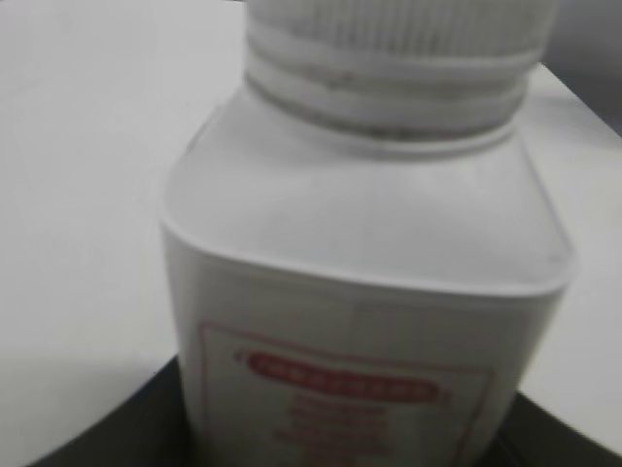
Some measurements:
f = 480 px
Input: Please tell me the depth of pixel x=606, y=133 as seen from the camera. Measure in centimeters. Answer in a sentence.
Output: The range from the camera to pixel x=606, y=133 is 33.7 cm.
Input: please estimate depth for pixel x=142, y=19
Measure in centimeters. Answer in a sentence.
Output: The z-distance from the camera to pixel x=142, y=19 is 45.0 cm.
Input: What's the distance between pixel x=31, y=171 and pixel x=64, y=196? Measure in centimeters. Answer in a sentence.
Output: Measured in 3D, the distance from pixel x=31, y=171 to pixel x=64, y=196 is 2.8 cm.
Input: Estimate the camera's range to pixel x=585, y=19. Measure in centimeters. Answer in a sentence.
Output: Measured from the camera, pixel x=585, y=19 is 52.7 cm away.
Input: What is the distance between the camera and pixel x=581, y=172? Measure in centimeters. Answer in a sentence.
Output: Looking through the camera, pixel x=581, y=172 is about 28.6 cm away.
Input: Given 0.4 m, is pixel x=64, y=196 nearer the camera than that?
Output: Yes.
